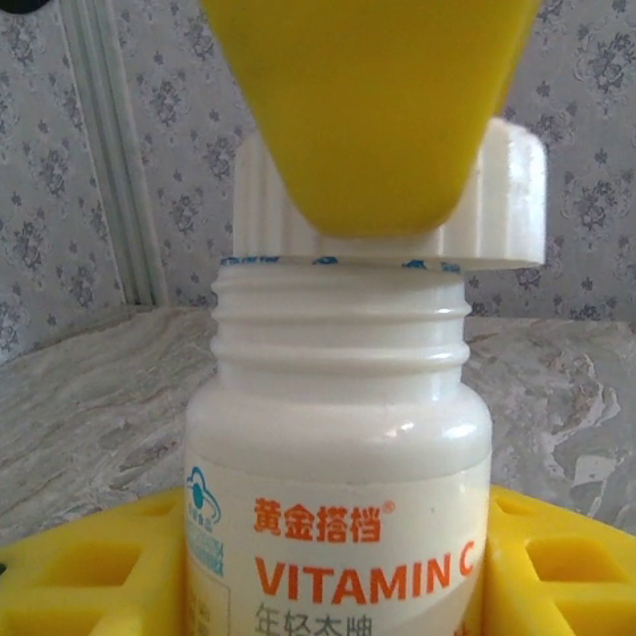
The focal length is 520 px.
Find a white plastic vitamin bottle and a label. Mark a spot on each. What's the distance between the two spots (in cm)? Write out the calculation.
White plastic vitamin bottle: at (338, 451), depth ≈ 5.6 cm
Label: at (292, 557), depth ≈ 5.8 cm
Offset across the image ≈ 1.3 cm
Depth offset = 5.8 - 5.6 = 0.2 cm
Straight-line distance = sqrt(offset across the image^2 + depth offset^2) = sqrt(1.3^2 + 0.2^2) = 1.3 cm
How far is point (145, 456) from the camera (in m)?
0.346
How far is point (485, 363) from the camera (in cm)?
43.2
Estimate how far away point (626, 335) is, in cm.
45.8
